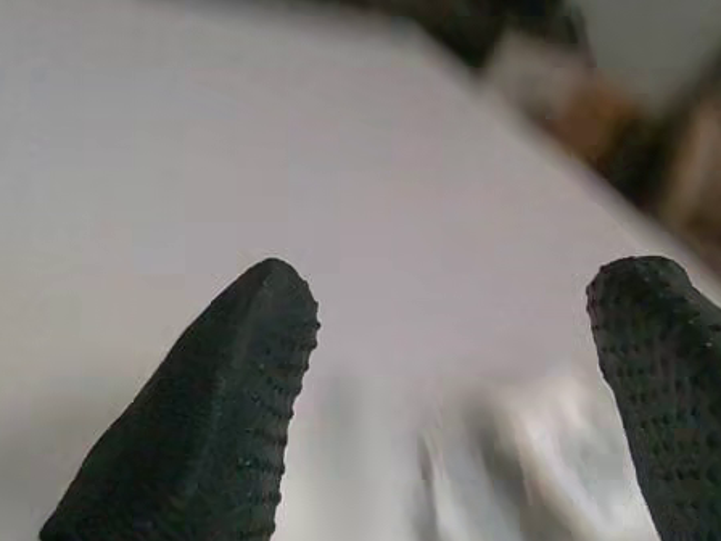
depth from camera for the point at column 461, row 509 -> 0.233 metres.
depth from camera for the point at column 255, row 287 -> 0.090 metres.
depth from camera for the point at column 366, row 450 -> 0.235 metres.
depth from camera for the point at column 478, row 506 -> 0.238 metres.
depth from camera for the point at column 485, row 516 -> 0.236 metres.
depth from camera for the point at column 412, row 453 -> 0.243 metres.
